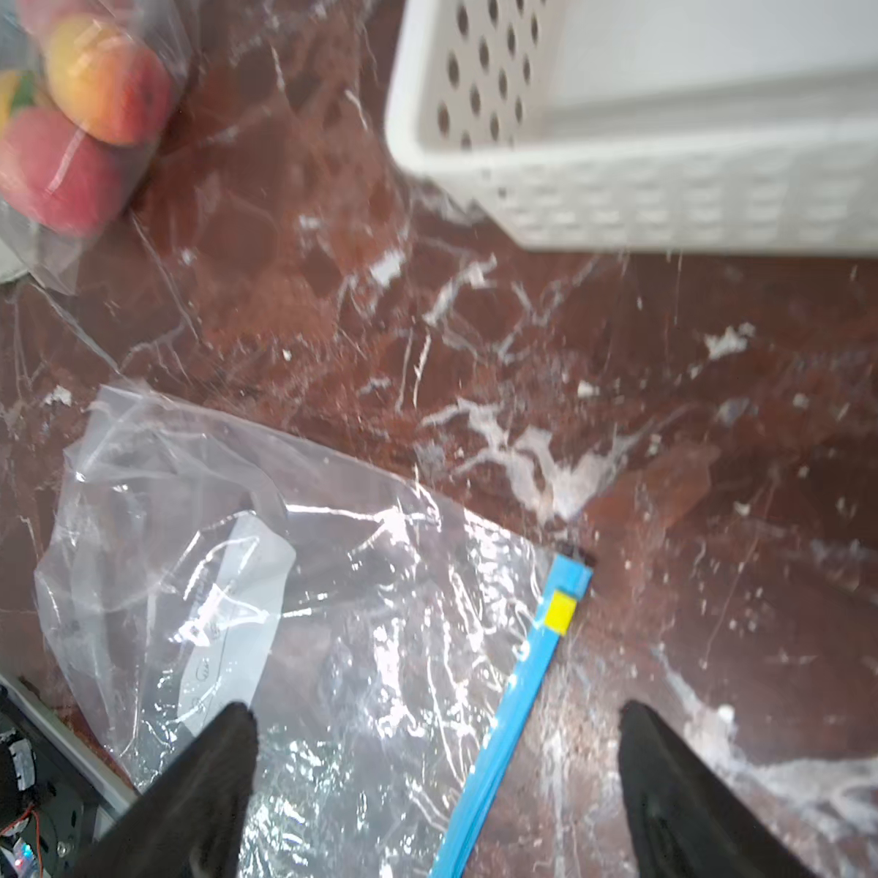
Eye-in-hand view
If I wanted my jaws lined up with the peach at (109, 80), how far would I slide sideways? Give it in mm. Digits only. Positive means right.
-205
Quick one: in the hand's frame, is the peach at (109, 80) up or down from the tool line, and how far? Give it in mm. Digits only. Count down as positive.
-139
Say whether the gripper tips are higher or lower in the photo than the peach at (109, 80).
lower
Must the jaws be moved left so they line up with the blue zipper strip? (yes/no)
no
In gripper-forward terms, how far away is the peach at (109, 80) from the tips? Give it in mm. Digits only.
305
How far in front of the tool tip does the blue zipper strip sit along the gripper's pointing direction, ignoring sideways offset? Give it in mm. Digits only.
87
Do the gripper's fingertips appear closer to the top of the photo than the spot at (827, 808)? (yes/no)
yes
